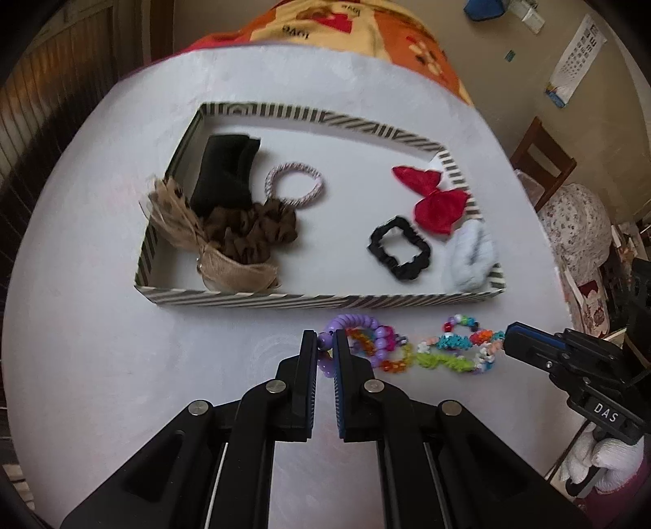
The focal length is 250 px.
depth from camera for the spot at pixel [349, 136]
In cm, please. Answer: It's about 28.6 centimetres away.
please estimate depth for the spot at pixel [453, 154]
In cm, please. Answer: The spot at pixel [453, 154] sits about 36.4 centimetres away.
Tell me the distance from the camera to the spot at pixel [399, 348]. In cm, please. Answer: Around 19.5 centimetres.
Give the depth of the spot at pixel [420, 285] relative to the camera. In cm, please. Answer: That's 22.9 centimetres.
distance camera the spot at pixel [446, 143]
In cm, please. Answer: The depth is 36.4 centimetres.
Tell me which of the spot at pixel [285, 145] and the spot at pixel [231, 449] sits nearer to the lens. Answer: It's the spot at pixel [231, 449].
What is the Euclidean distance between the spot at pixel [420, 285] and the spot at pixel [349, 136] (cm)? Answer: The distance is about 20.4 centimetres.
